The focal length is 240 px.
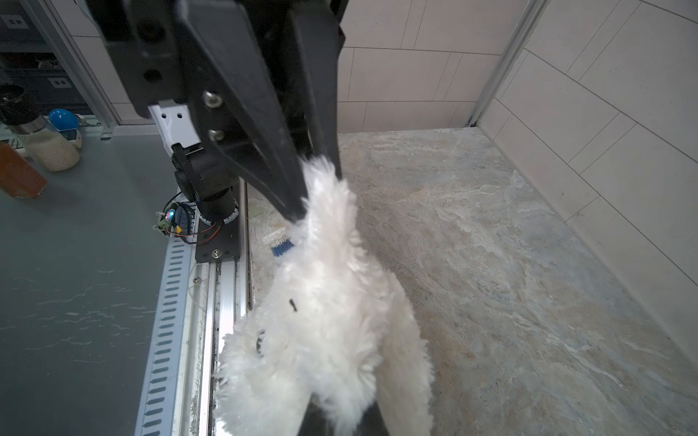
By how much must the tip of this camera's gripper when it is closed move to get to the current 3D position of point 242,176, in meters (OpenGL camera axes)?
(-0.043, 0.076, -0.021)

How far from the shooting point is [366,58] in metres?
0.62

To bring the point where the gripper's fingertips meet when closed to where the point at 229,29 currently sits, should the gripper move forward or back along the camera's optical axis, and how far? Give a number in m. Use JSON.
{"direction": "back", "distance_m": 0.018}

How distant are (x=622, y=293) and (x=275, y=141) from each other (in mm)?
720

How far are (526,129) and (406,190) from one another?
15.74 inches

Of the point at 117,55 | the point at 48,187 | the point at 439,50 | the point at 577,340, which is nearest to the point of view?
the point at 117,55

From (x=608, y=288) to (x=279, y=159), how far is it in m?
0.70

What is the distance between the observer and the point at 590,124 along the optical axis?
53.5 centimetres

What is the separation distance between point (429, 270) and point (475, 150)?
436 mm

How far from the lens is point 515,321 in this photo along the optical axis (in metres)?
0.42

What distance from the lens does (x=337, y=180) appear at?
0.315 feet

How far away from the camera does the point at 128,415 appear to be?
0.29 m

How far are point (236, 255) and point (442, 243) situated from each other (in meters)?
0.40

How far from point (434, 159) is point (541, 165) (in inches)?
10.78

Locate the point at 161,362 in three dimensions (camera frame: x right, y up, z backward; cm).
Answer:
(-23.6, -16.0, -33.0)

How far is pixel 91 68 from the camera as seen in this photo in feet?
1.67

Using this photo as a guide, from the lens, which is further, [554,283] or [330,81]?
[554,283]

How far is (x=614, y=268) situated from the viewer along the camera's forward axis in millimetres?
518

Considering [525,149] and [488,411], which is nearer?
[488,411]

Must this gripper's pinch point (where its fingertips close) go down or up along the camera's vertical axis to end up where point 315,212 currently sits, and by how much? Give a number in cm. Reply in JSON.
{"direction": "up", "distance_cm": 5.8}

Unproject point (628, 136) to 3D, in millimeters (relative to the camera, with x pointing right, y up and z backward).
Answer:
(573, 183, -483)

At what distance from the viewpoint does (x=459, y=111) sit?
79.4cm

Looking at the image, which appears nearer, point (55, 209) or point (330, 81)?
point (330, 81)

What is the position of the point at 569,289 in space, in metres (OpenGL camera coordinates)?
(0.450, -0.097, -0.472)

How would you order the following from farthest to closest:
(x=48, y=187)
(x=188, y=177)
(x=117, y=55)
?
(x=48, y=187) → (x=188, y=177) → (x=117, y=55)

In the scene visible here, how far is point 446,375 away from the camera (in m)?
0.36

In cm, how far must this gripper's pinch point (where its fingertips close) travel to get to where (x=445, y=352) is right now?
35.4
